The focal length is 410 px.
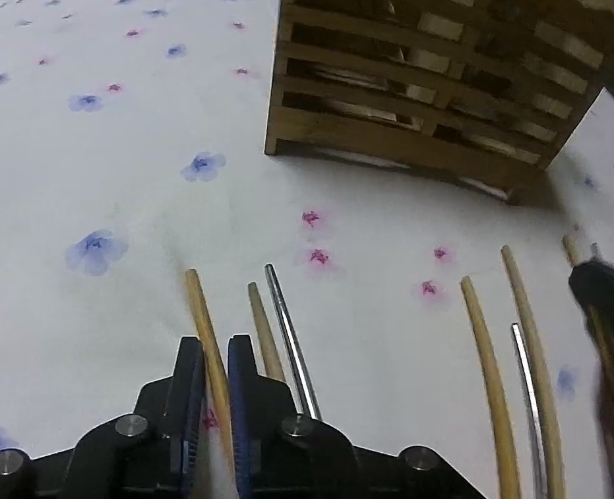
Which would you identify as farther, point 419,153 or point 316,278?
point 419,153

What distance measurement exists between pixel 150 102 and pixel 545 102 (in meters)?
0.19

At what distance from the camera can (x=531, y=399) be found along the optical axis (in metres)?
0.14

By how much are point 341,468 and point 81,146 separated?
164 millimetres

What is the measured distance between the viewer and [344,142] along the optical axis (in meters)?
0.17

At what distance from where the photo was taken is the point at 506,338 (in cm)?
15.3

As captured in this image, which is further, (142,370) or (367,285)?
(367,285)

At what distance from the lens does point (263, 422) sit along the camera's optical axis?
85 mm

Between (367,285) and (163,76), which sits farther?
(163,76)

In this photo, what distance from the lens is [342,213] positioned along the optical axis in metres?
0.17

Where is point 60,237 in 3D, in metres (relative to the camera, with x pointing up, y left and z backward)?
(0.004, 0.091, -0.131)

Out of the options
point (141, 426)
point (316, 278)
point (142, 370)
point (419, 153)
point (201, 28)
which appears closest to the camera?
point (141, 426)

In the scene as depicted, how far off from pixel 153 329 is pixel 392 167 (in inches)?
5.10

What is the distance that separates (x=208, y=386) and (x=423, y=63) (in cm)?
13.6

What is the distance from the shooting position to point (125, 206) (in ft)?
0.48

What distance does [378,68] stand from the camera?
0.14m

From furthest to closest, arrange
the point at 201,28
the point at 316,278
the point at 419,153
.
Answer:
the point at 201,28, the point at 419,153, the point at 316,278

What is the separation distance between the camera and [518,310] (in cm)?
16.2

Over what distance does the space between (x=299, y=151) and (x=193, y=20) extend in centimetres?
14.0

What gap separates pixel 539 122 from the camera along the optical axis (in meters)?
0.16

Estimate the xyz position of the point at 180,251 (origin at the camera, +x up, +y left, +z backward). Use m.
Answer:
(-0.001, 0.045, -0.140)

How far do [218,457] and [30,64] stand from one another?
0.24 meters

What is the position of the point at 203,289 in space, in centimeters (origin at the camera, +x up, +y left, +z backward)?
(-1.4, 3.5, -13.5)
